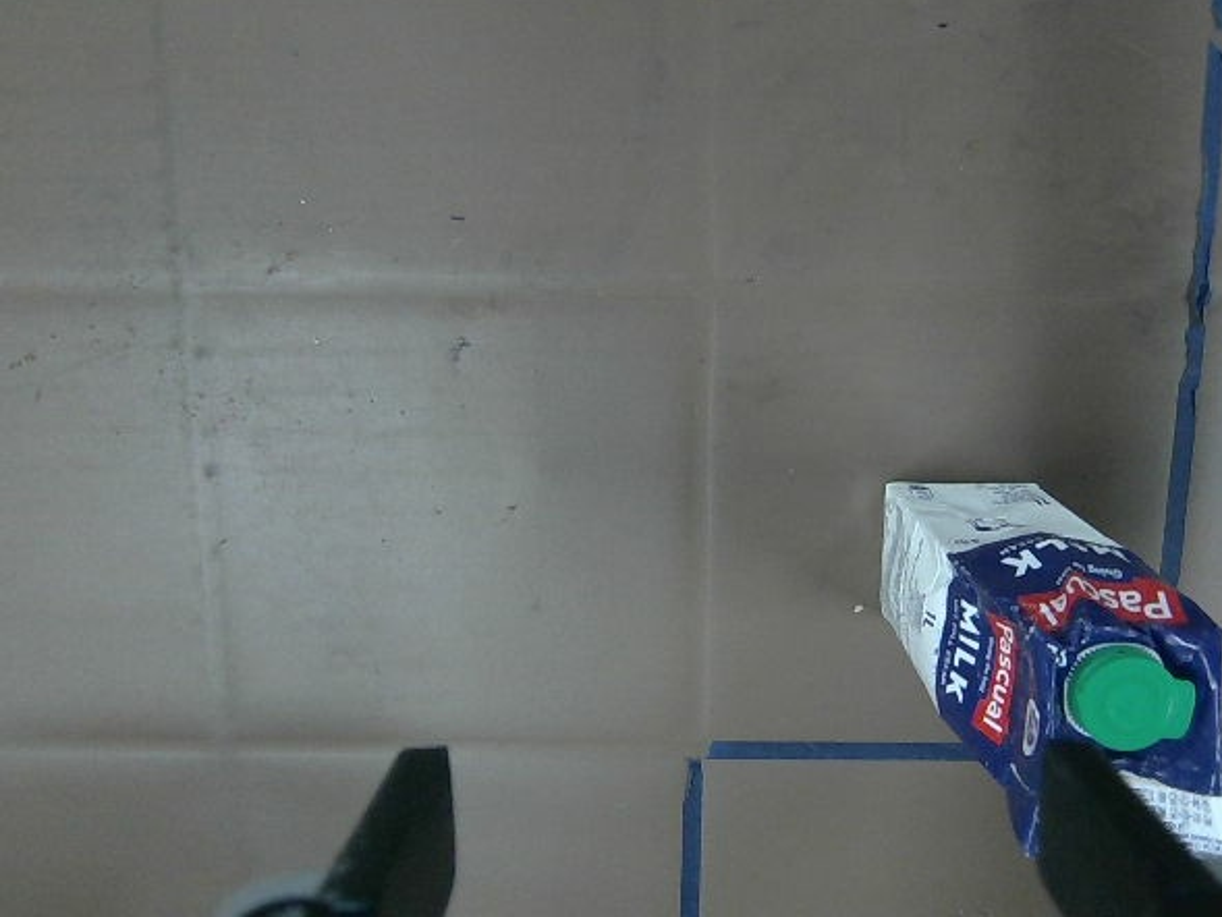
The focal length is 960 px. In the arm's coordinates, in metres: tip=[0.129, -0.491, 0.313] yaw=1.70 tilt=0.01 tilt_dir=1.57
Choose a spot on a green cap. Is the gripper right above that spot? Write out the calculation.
Green cap: pixel (1123, 698)
Spot straight below the gripper: (694, 475)
Offset right in the picture ≈ 0.123 m
Offset up in the picture ≈ -0.041 m
Picture right, in the arm's axes = (cos(yaw), sin(yaw)) = (cos(1.70), sin(1.70)) = (-0.129, 0.992)
Picture up, in the arm's axes = (-sin(yaw), cos(yaw)) = (-0.992, -0.129)
Move = offset right · picture right + offset up · picture up = 0.123 · (-0.129, 0.992) + (-0.041) · (-0.992, -0.129) = (0.025, 0.127) m
Target = tip + move = (0.129, -0.491) + (0.025, 0.127) = (0.154, -0.364) m
Distance to move = √(0.025² + 0.127²) = 0.129 m
Lined up (within 0.02 m)? 0.129 ≥ 0.02, so no
